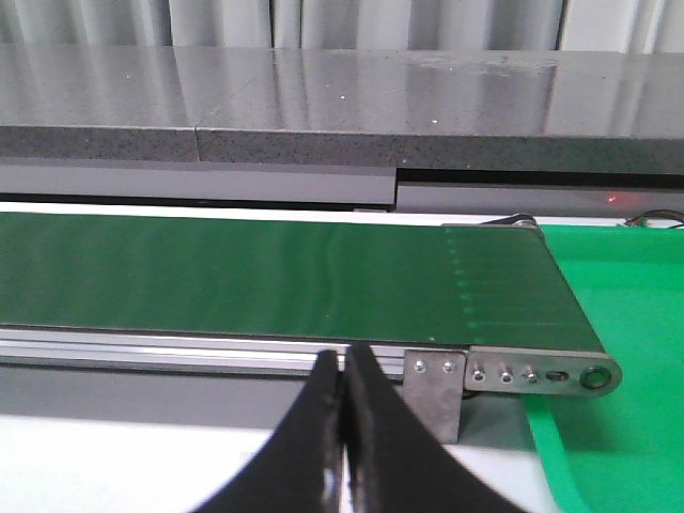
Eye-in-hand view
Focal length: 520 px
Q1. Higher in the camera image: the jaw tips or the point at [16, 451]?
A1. the jaw tips

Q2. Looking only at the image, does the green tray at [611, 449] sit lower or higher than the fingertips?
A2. lower

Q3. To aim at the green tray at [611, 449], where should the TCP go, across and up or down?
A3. right by 154 mm, down by 148 mm

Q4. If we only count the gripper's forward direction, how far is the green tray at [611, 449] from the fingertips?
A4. 149 mm

